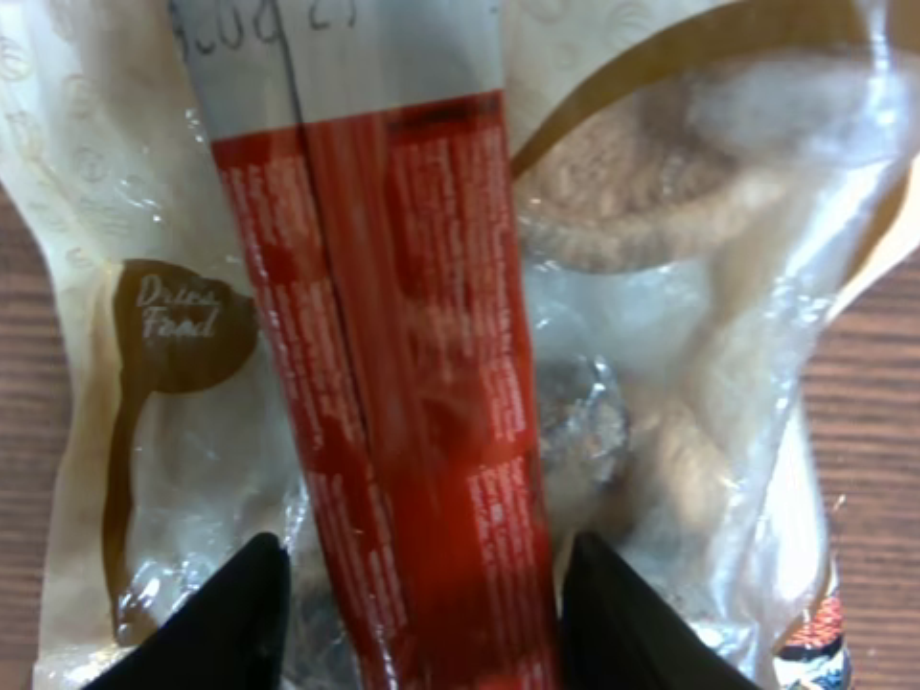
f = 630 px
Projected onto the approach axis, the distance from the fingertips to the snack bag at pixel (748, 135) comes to 1.6 centimetres.
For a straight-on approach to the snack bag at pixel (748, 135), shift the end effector 4.5 centimetres to the right and 6.1 centimetres up.
